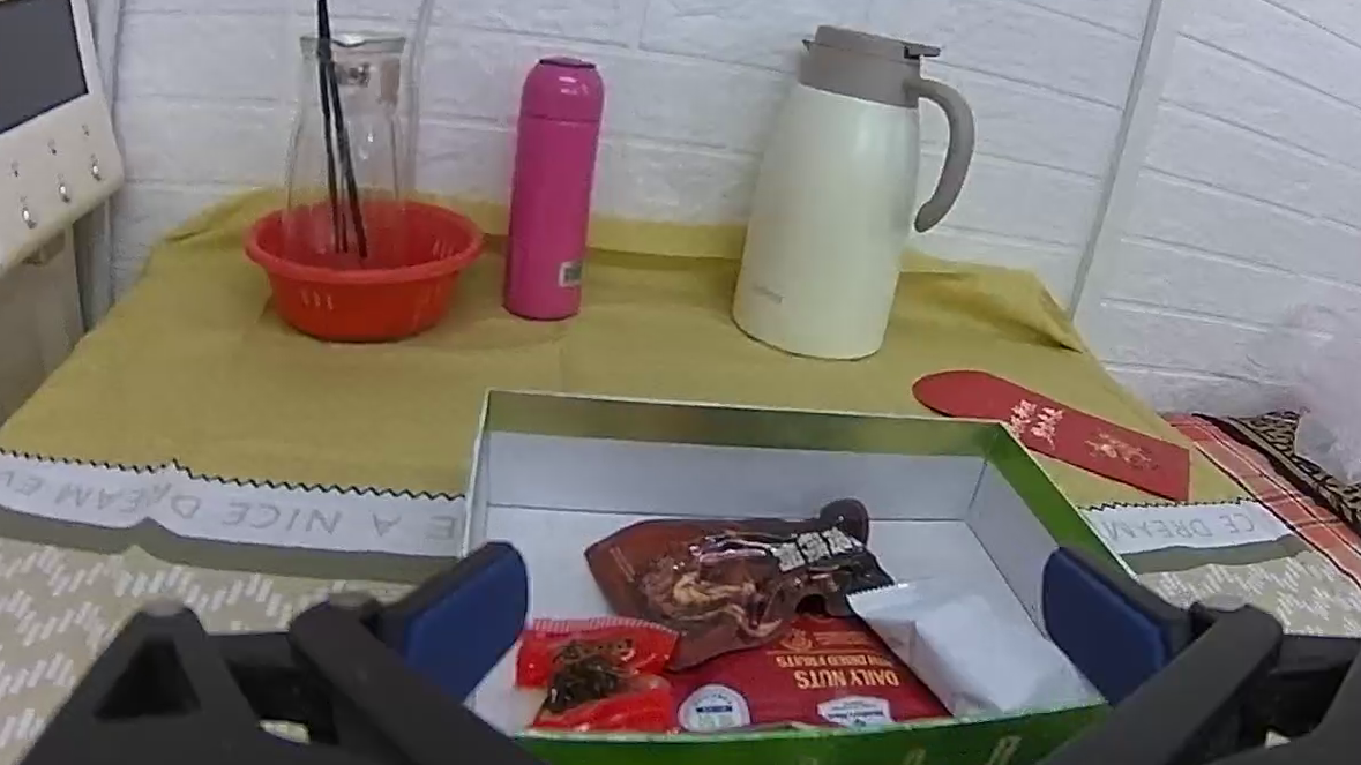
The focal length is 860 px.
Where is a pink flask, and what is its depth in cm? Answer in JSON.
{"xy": [558, 127], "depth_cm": 60.2}
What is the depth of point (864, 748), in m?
0.251
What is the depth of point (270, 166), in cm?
62.5
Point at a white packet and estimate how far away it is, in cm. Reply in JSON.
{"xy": [981, 658], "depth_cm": 33.8}
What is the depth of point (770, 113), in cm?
73.1
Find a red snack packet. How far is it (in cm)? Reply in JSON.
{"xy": [828, 674], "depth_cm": 34.2}
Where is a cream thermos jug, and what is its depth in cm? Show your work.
Pixel: (834, 215)
Endpoints: (795, 353), (909, 43)
Span in pixels = sqrt((909 - 795)^2 + (353 - 43)^2) = 330 px
Actual span ≈ 26.2 cm
Distance from the camera = focal length * actual span / span in pixels = 860 * 26.2 / 330 = 68.3 cm
